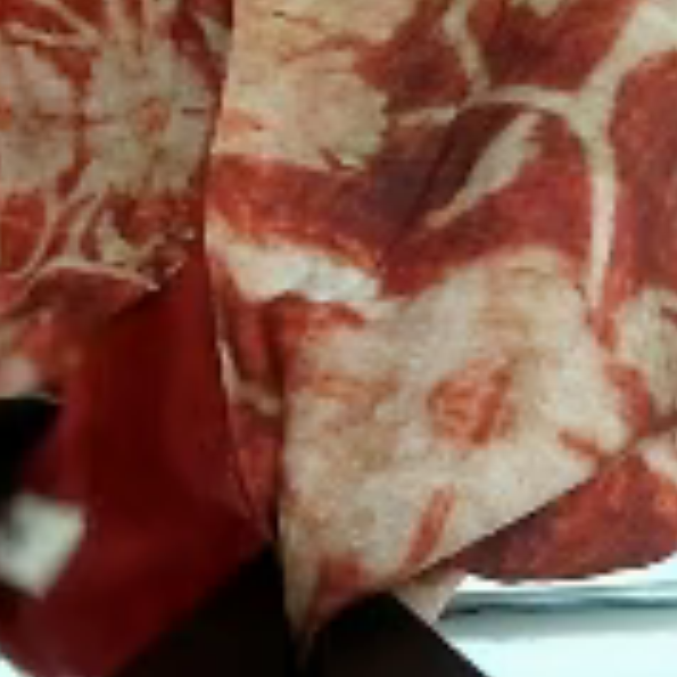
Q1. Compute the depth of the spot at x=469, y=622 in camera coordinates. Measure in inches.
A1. Roughly 15.9 inches.

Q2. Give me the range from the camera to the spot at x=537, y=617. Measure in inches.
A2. Roughly 15.8 inches.

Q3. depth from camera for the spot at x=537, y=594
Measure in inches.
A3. Roughly 15.7 inches.

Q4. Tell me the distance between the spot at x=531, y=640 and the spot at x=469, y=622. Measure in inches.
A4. Roughly 0.8 inches.

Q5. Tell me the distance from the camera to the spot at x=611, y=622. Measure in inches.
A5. Roughly 15.7 inches.

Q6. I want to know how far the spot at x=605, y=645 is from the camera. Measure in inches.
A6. Roughly 15.7 inches.

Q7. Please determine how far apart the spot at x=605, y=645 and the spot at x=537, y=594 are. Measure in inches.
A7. Roughly 1.0 inches.

